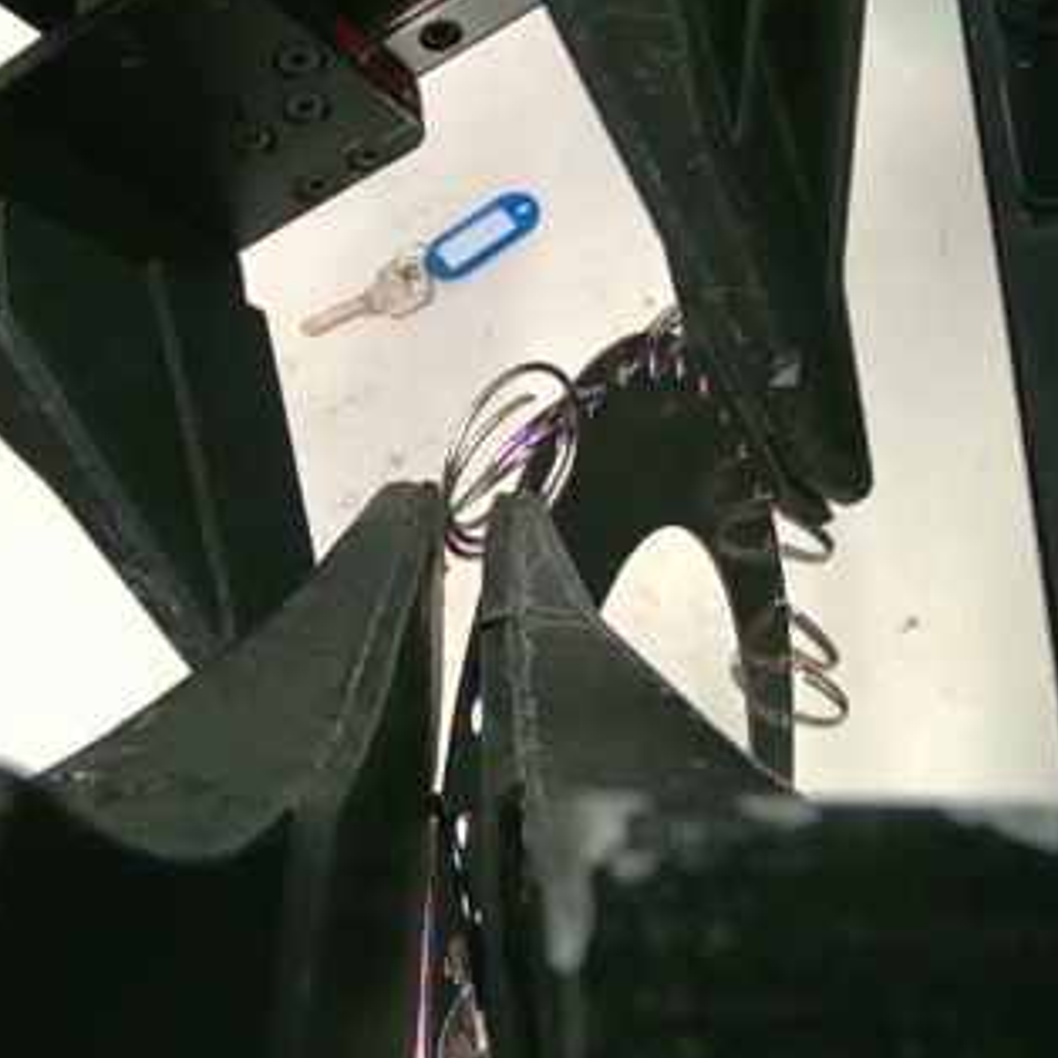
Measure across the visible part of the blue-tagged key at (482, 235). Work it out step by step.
True size ≈ 4.8 cm
Opposite edges: (429, 271), (533, 202)
Apparent size = √((533 − 429)² + (271 − 202)²) = 125 px
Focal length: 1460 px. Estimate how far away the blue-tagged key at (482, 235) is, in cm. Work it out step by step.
Depth = focal length × true size ÷ apparent size = 1460 × 4.8 ÷ 125 = 56.1 cm
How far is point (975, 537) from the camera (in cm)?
43.0
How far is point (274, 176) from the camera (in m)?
0.214
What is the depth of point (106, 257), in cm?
19.4
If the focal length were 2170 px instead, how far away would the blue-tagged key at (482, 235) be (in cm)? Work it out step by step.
Depth = focal length × true size ÷ apparent size = 2170 × 4.8 ÷ 125 = 83.3 cm
